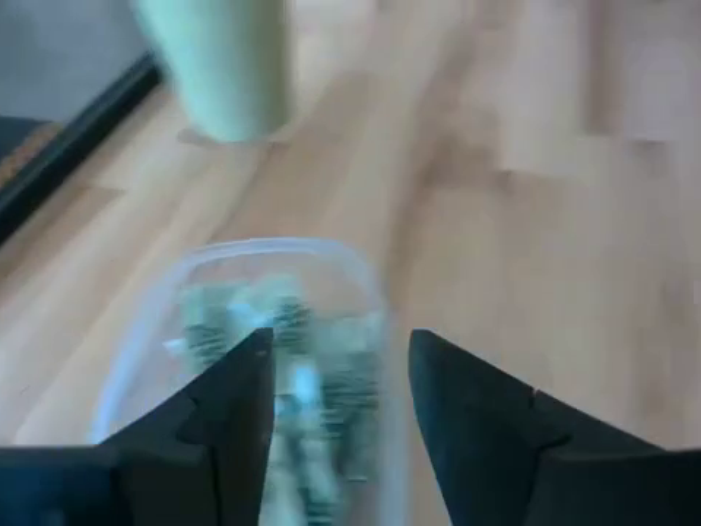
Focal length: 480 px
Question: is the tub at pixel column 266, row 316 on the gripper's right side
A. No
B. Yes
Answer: A

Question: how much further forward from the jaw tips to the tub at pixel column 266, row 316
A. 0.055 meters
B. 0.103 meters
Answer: A

